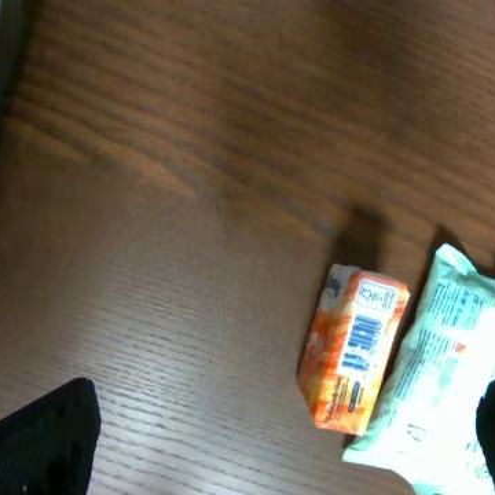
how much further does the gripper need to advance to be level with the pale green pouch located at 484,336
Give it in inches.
about 4.7 inches

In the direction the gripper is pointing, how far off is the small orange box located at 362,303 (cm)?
about 10.1 centimeters

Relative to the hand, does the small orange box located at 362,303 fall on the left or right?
right

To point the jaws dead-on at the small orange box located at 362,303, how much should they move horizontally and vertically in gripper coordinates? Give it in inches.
right 1.4 inches, down 1.6 inches

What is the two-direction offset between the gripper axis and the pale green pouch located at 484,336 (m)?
right 0.105 meters, down 0.073 meters

